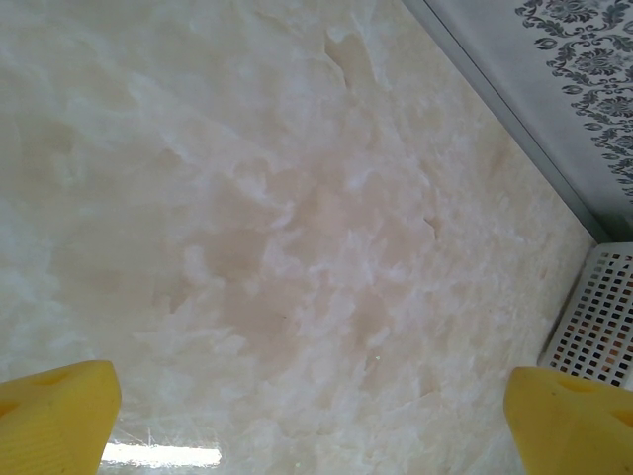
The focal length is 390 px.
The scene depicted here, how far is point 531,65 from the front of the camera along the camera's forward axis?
1.031 feet

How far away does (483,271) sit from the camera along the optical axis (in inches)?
15.42

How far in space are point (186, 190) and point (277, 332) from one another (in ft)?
0.381

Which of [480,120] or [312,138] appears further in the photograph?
[480,120]

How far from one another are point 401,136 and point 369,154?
0.108 ft

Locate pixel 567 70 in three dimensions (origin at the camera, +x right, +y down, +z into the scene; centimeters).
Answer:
(20.3, -13.4, 30.3)

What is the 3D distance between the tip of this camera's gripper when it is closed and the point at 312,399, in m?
0.227

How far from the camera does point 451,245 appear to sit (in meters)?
0.353

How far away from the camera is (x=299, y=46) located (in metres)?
0.228

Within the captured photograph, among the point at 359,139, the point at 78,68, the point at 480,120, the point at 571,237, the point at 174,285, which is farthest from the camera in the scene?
the point at 571,237

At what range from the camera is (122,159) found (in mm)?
192

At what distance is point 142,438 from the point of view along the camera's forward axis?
0.767ft

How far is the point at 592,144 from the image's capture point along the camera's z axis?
384 mm

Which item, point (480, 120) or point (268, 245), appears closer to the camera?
point (268, 245)

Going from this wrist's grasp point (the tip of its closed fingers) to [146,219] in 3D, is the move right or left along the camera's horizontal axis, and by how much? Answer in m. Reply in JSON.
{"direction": "left", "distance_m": 0.087}

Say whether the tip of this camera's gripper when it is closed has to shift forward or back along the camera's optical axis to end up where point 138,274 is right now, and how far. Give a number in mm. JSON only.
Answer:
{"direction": "forward", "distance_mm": 116}

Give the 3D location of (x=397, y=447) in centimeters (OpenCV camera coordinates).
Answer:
(8.7, 20.5, 38.4)

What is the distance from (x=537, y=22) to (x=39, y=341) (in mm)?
367

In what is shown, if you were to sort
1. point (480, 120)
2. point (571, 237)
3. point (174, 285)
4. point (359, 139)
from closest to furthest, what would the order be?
1. point (174, 285)
2. point (359, 139)
3. point (480, 120)
4. point (571, 237)

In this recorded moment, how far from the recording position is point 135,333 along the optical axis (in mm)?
216

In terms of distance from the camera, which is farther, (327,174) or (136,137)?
(327,174)

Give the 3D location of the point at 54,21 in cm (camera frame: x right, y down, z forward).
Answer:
(-10.9, -9.4, 16.5)

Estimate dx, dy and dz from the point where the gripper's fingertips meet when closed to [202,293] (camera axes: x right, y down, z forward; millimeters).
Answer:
(-65, -3, 138)

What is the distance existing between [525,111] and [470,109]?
82mm

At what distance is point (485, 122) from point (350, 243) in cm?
17.0

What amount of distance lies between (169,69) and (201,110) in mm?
24

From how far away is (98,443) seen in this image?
0.088 m
